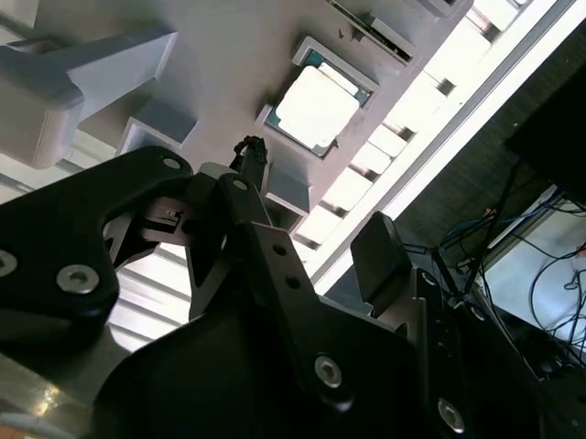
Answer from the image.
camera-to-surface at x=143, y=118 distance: 21.6 cm
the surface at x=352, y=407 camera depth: 6.5 cm
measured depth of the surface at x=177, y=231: 11.1 cm
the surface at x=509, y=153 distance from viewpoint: 115.3 cm
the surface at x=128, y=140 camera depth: 21.9 cm
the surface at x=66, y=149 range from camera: 12.6 cm
